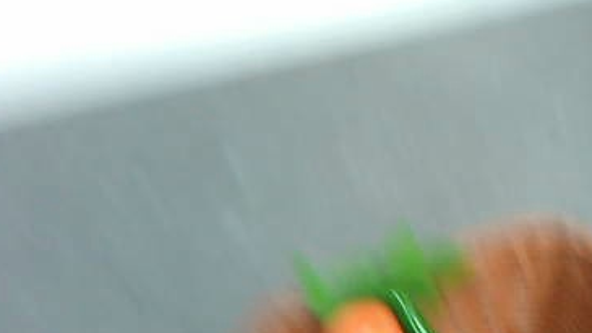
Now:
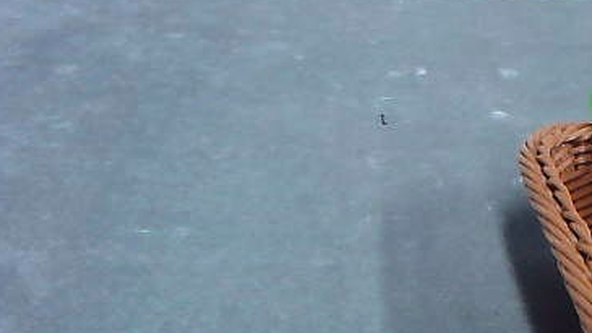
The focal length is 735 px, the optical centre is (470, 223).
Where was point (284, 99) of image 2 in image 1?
[19, 286]
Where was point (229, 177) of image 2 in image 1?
out of view
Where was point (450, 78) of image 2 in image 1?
[190, 205]
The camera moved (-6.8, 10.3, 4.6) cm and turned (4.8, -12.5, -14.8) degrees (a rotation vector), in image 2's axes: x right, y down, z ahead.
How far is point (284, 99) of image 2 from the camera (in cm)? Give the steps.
Match in image 1: (19, 286)
Lens distortion: small
With the camera's turn undone = (19, 286) rotated by (-4.8, 12.5, 14.8) degrees = (205, 251)
Parallax in y = 251 − 99 = 152 px
Pixels from centre = 251 − 223 = 28 px
Depth = (focal length × move down − pixels from centre × move ahead) ÷ parallax = (735 × 10.3 − 28 × 4.6) ÷ 152 = (7570.5 − 128.8) ÷ 152 = 7441.7 ÷ 152 = 49.0 cm
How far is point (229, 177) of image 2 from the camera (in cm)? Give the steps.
Match in image 1: out of view, so can't triangulate
Estimated depth ≈ 40.3 cm
